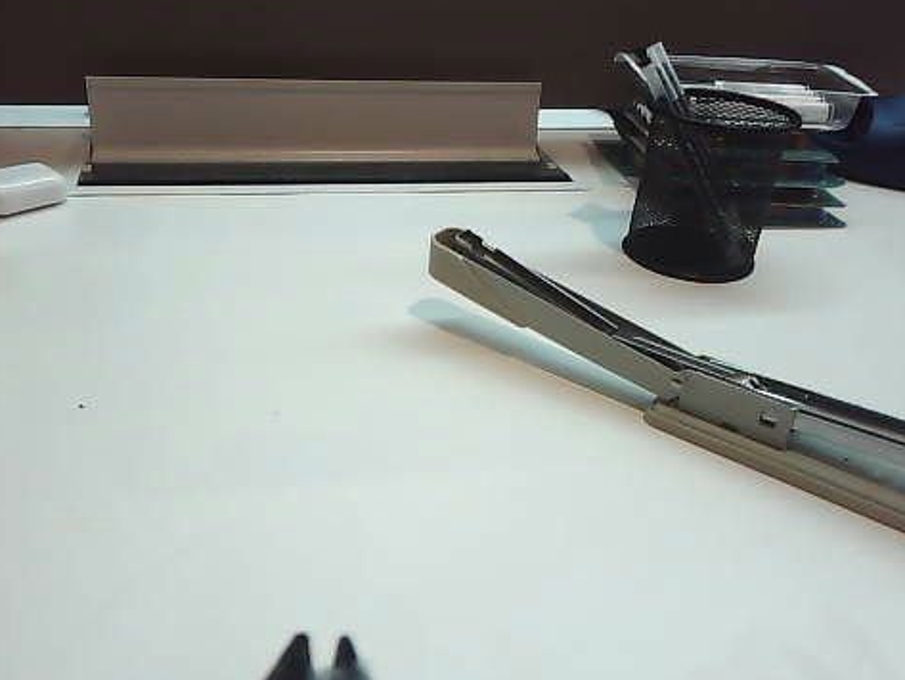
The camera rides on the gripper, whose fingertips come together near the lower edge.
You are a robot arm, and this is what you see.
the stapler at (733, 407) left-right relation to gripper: right
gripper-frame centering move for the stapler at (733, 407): right: 151mm, then down: 139mm
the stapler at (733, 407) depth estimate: 382mm
